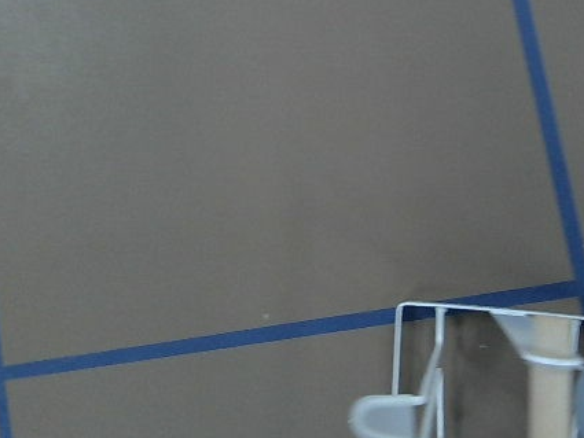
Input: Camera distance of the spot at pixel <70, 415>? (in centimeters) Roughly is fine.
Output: 46cm from the camera.
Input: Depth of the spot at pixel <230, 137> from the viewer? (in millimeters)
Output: Around 436mm.
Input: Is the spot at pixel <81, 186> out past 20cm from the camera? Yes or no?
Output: Yes
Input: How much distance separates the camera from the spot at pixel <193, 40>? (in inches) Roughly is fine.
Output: Around 18in.
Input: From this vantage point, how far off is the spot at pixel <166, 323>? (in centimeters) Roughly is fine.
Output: About 44cm.
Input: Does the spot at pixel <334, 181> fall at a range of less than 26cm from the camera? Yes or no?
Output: No
